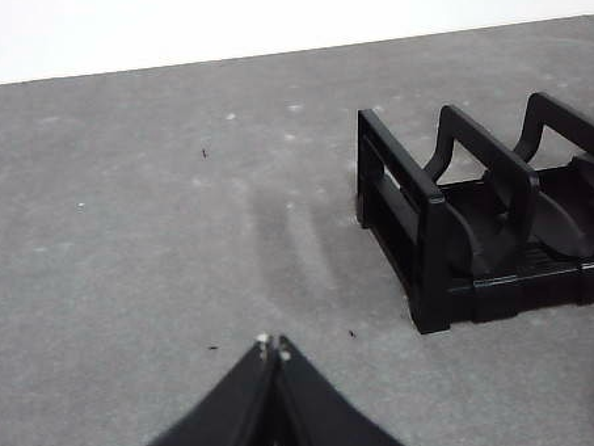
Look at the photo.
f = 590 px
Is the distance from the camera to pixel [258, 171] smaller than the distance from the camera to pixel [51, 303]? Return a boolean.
false
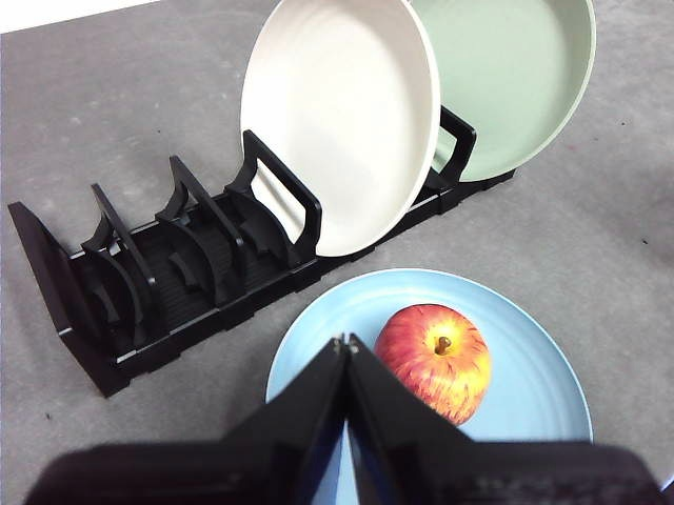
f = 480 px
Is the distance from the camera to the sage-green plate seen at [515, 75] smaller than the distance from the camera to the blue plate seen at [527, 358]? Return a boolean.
false
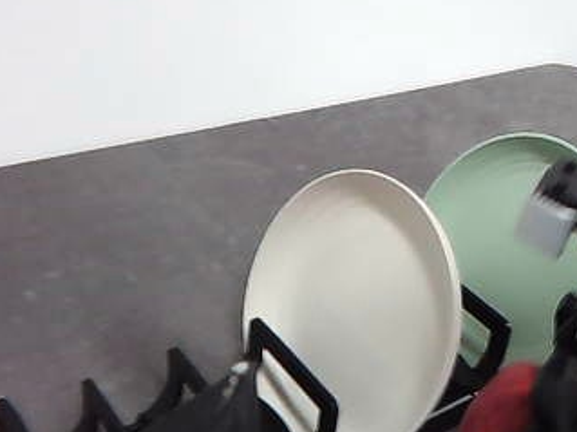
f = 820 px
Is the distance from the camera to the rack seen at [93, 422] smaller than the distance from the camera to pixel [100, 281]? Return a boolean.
true
